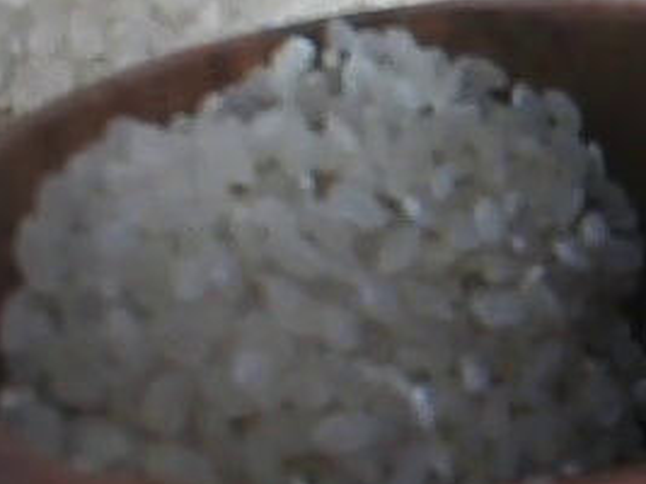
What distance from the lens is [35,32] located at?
0.135 m

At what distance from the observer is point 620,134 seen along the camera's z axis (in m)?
0.110

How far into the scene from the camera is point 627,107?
0.109m

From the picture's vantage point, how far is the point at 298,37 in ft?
0.359
